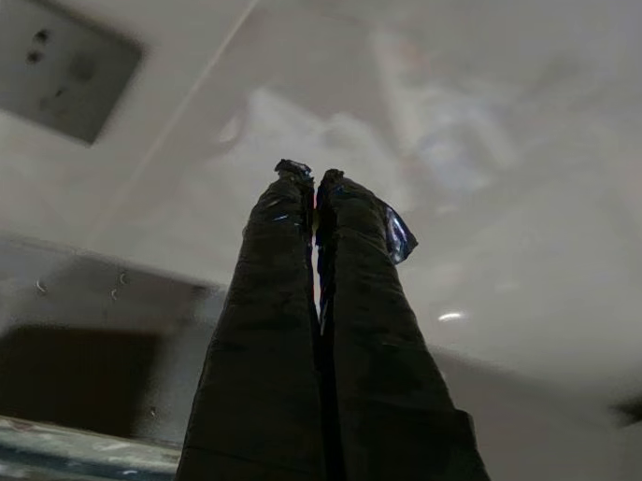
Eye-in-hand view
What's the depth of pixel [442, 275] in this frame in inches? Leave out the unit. 22.3
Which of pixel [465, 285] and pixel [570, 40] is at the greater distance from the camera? pixel [465, 285]
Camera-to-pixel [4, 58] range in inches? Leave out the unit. 13.3
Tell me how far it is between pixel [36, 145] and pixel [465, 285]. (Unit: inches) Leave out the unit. 15.6
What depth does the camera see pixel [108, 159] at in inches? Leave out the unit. 16.0
